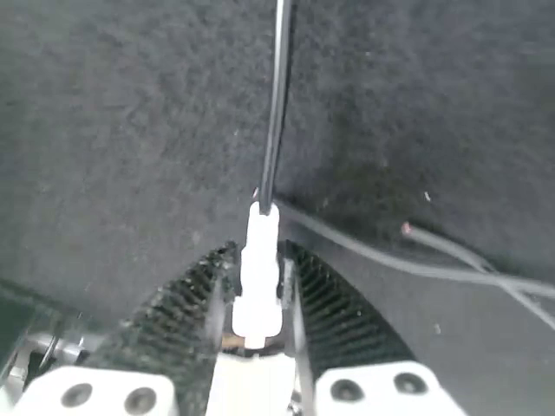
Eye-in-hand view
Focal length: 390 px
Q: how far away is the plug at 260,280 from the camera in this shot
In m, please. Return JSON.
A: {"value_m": 0.121}
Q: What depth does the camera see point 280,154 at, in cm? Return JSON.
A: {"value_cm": 12.0}
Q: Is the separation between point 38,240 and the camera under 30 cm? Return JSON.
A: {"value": true}
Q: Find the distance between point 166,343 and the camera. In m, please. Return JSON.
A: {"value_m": 0.088}
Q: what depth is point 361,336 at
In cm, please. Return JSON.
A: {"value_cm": 9.0}
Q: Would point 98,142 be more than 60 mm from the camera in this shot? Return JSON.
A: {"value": true}
